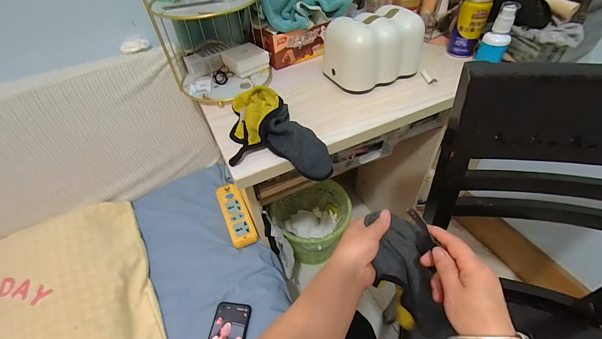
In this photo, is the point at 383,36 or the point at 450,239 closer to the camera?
the point at 450,239

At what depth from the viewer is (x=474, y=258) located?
0.975 feet

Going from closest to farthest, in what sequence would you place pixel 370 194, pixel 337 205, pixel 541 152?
pixel 541 152
pixel 337 205
pixel 370 194

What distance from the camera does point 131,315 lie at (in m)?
0.563

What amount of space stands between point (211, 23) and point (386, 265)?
622mm

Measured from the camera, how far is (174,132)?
27.79 inches

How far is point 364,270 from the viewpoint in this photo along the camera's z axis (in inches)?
13.89

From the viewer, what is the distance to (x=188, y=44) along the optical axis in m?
0.640

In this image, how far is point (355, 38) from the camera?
0.516 meters

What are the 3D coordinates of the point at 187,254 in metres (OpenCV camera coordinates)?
(-0.266, 0.199, 0.661)

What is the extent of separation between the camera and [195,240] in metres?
0.677

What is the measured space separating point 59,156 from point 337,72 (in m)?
0.660

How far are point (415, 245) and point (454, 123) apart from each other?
17.9 centimetres

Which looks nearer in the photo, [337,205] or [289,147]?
[289,147]

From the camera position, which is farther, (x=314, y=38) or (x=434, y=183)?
(x=314, y=38)

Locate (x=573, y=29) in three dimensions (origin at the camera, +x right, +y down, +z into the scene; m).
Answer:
(0.522, -0.269, 0.540)

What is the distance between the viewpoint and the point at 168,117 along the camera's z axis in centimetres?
68.4

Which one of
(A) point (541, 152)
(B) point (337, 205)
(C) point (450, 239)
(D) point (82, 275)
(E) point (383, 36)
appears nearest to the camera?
(C) point (450, 239)

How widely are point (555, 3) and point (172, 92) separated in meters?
0.812

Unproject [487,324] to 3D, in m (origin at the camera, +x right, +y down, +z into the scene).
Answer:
(0.176, 0.147, 0.266)

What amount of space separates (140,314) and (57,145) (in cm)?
42.2

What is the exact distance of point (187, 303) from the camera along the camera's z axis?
591mm

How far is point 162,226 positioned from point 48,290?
23.5cm
